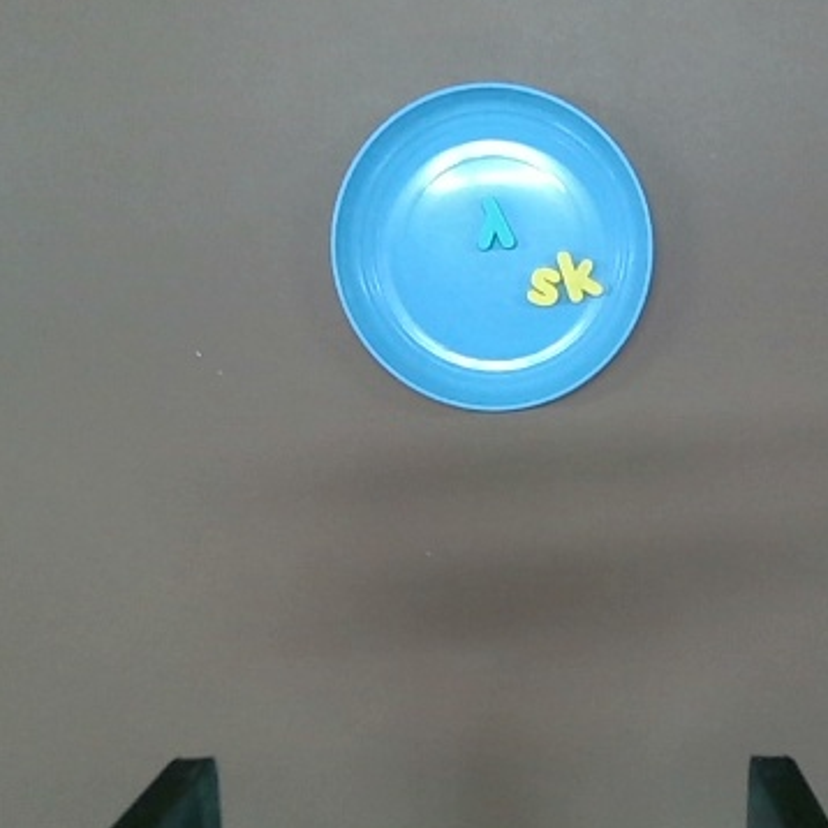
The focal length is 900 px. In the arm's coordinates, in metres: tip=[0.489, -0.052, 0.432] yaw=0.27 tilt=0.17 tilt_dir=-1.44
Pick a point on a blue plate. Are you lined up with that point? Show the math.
Blue plate: at (493, 237)
Going straight down, the gripper lands at: (543, 364)
Gap right in the picture ≈ -0.030 m
Gap up in the picture ≈ 0.080 m
Picture right, in the arm's axes = (cos(yaw), sin(yaw)) = (cos(0.27), sin(0.27)) = (0.964, 0.267)
Picture up, in the arm's axes = (-sin(yaw), cos(yaw)) = (-0.267, 0.964)
Move = gap right × picture right + gap up × picture up = -0.030 × (0.964, 0.267) + 0.080 × (-0.267, 0.964) = (-0.050, 0.069) m
Goal = tip + move = (0.489, -0.052) + (-0.050, 0.069) = (0.439, 0.017) m
Distance to move = √((-0.050)² + 0.069²) = 0.085 m
Lined up (within 0.02 m)? 0.085 ≥ 0.02, so no
